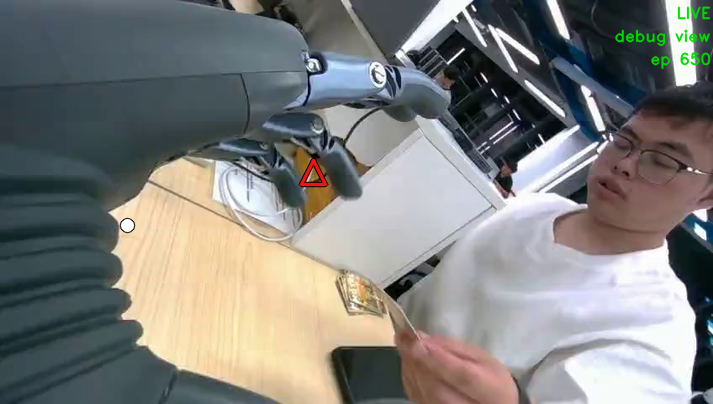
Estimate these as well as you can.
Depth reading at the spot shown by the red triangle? 64.1 cm
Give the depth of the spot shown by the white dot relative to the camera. 33.5 cm
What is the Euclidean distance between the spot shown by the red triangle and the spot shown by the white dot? 34.3 cm
